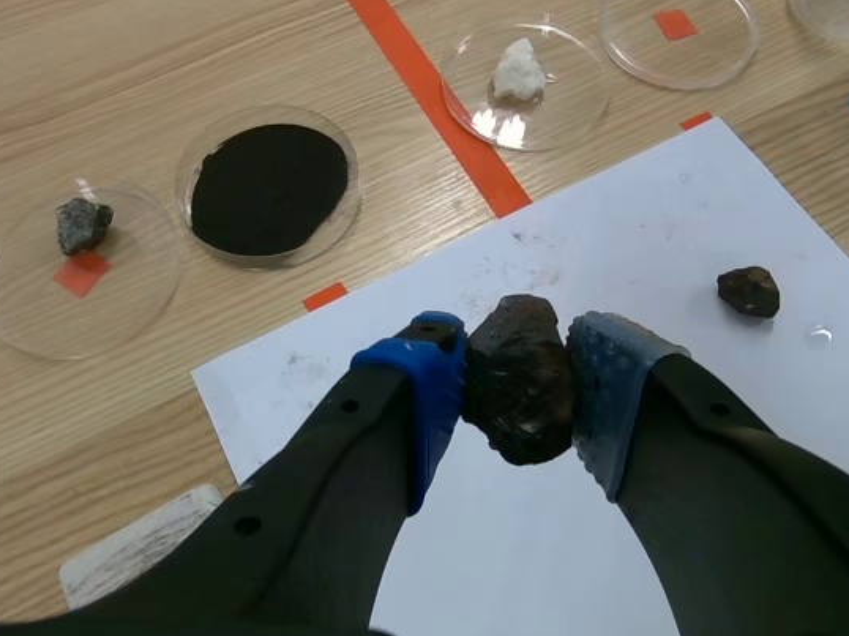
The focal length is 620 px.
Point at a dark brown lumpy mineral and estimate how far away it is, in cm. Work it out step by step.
Pixel: (521, 401)
Edges: (464, 379), (572, 379)
Span in pixels = 572 - 464 = 108 px
Actual span ≈ 2.3 cm
Distance from the camera = focal length × actual span / span in pixels = 620 × 2.3 / 108 = 13.2 cm
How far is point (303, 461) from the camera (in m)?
0.087
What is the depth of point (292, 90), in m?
0.324
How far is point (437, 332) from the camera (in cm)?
12.9
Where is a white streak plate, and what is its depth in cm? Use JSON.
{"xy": [134, 548], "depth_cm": 22.6}
